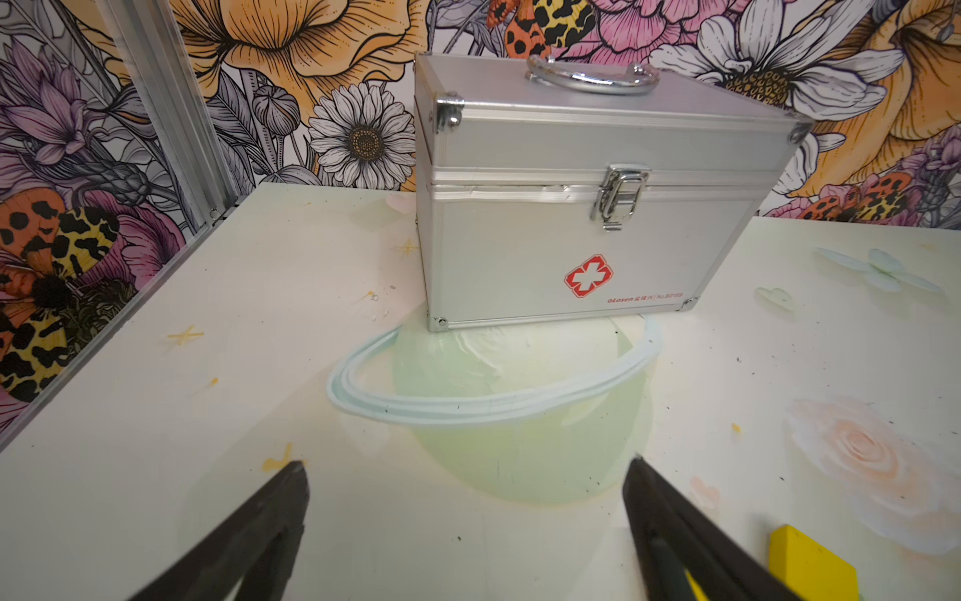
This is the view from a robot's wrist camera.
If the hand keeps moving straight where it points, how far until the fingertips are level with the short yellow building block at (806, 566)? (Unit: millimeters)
about 30 millimeters
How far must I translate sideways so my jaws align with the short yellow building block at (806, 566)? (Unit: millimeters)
170 millimeters right
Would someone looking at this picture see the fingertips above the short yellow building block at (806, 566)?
yes
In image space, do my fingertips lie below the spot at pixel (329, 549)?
no
